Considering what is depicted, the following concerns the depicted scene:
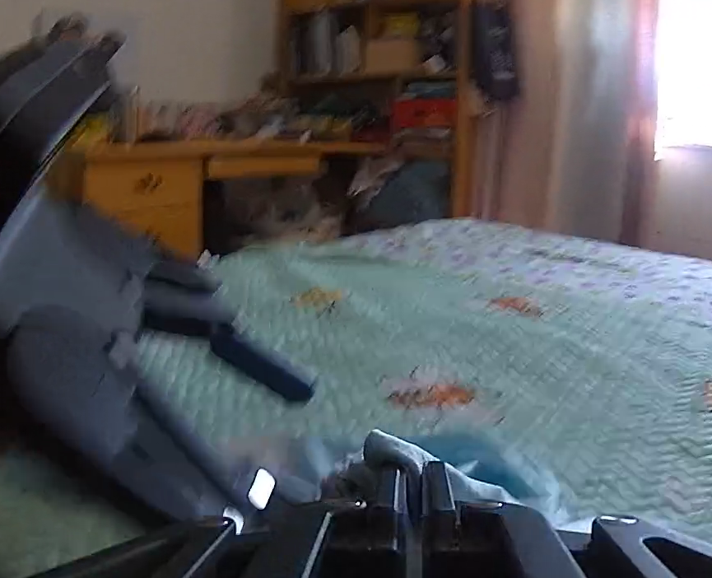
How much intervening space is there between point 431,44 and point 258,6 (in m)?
0.842

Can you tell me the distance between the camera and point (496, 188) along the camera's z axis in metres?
2.564

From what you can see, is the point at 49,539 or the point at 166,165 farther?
the point at 166,165

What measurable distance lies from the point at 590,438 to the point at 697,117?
2326mm

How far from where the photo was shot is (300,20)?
2722 millimetres

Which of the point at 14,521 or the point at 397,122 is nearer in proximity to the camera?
the point at 14,521

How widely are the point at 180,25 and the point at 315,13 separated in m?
0.662

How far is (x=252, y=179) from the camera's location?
2510mm

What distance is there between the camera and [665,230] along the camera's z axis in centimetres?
232.3

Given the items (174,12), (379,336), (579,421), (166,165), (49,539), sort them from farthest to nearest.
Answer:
(174,12)
(166,165)
(379,336)
(579,421)
(49,539)

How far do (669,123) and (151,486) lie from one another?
2687 millimetres

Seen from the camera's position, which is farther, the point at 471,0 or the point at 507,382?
the point at 471,0

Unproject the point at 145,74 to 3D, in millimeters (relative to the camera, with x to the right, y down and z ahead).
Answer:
(-824, -831, 2190)

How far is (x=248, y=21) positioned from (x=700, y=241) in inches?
86.22

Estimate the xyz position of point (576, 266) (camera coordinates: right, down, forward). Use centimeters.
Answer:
(50.6, -5.6, 135.8)

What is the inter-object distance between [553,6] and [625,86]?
1.523 feet

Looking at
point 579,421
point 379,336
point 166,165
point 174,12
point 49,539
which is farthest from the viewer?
point 174,12

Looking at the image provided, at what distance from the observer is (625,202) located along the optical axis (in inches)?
92.34

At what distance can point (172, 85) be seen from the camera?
7.591 feet

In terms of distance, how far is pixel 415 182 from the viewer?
2.553 m

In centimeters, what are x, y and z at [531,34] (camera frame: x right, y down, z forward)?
(72.4, -110.2, 240.3)

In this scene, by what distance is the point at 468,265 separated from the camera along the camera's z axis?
4.235ft

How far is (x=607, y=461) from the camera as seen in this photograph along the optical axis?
48.2 centimetres
